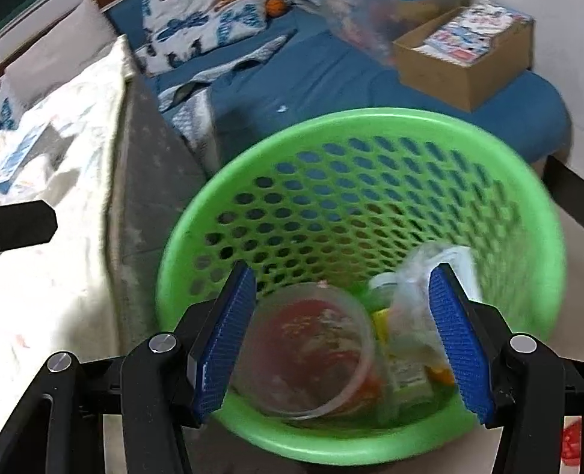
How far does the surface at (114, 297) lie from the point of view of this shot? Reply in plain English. The surface at (114, 297) has a depth from the camera of 227 mm.
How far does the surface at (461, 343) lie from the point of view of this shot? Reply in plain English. The surface at (461, 343) has a depth from the camera of 86 mm.
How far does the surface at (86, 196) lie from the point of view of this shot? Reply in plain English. The surface at (86, 196) has a depth from the camera of 310 mm.
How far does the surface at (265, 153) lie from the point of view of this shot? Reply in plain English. The surface at (265, 153) has a depth from the camera of 315 mm.
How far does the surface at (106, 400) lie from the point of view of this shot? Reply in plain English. The surface at (106, 400) has a depth from the camera of 74 mm.
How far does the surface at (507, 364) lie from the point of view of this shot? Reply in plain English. The surface at (507, 364) has a depth from the camera of 71 mm.
